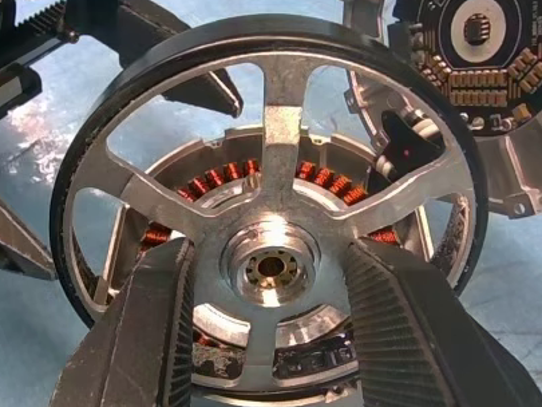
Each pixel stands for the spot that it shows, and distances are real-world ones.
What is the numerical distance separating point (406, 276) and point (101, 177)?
0.054 m

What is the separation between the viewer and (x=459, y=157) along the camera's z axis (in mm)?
99

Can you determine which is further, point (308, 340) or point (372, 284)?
point (308, 340)

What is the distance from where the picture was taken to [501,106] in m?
0.136

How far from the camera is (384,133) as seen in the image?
16.5 cm

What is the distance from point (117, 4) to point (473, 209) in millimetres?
125

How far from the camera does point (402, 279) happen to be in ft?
0.258

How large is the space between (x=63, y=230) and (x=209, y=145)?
88 millimetres

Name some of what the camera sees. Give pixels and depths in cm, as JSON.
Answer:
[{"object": "spoked rotor", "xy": [266, 224], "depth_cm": 9.8}]

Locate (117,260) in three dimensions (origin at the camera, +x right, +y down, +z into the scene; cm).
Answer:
(-4.6, 1.7, 15.4)

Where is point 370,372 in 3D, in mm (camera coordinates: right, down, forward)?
(15, 26, 84)

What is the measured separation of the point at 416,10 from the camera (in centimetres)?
15.0

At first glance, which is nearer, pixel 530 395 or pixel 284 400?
pixel 530 395

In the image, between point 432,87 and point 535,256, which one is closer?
point 432,87

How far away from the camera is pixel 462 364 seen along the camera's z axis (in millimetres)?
65

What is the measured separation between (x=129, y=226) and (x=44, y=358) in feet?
0.175

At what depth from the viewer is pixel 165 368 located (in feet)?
0.207

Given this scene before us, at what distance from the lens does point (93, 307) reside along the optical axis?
11.2 cm
